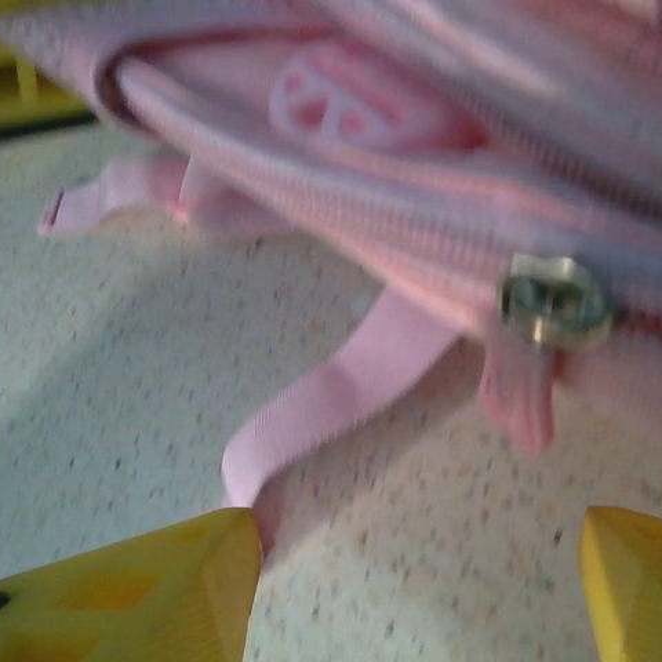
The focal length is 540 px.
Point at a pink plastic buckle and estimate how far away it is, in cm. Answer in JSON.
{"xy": [339, 93], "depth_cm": 10.2}
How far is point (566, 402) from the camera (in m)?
0.153
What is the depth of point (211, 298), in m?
0.229
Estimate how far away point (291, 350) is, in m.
0.200
